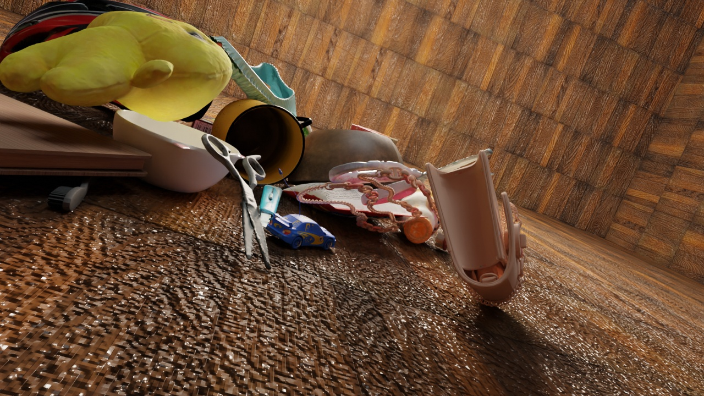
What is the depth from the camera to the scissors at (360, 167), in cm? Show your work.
Edges: (330, 171), (491, 154)
Actual size parallel to the image plane ≈ 15.3 cm
Apparent size = √((491 - 330)² + (171 - 154)²) = 162 px
Focal length ≈ 500 px
Distance from the camera = focal length · actual size / apparent size = 500 · 15.3 / 162 = 47.2 cm
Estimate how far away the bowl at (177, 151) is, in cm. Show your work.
Edges: (114, 139), (226, 167)
Actual size parallel to the image plane ≈ 10.9 cm
Apparent size = √((226 - 114)² + (167 - 139)²) = 115 px
Distance from the camera = focal length · actual size / apparent size = 500 · 10.9 / 115 = 47.4 cm
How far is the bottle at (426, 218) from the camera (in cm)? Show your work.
Edges: (419, 188), (419, 243)
Actual size parallel to the image plane ≈ 7.3 cm
Apparent size = 243 - 188 = 55 px
Distance from the camera = focal length · actual size / apparent size = 500 · 7.3 / 55 = 66.4 cm
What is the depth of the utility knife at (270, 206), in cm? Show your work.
Edges: (273, 186), (263, 227)
Actual size parallel to the image plane ≈ 4.3 cm
Apparent size = √((273 - 263)² + (227 - 186)²) = 42 px
Distance from the camera = focal length · actual size / apparent size = 500 · 4.3 / 42 = 51.2 cm
